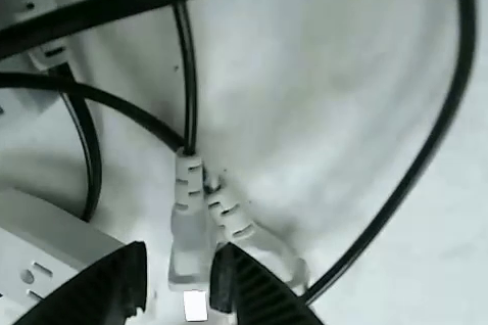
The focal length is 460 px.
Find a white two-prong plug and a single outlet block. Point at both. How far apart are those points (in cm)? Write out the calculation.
White two-prong plug: at (187, 235), depth: about 13.0 cm
Single outlet block: at (31, 249), depth: about 13.4 cm
Offset across the image: about 4.6 cm
Depth offset = 13.4 - 13.0 = 0.4 cm
Distance = sqrt(offset across the image^2 + depth offset^2) = sqrt(4.6^2 + 0.4^2) = 4.6 cm
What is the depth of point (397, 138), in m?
0.120
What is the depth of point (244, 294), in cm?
10.7
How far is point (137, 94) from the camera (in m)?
0.128
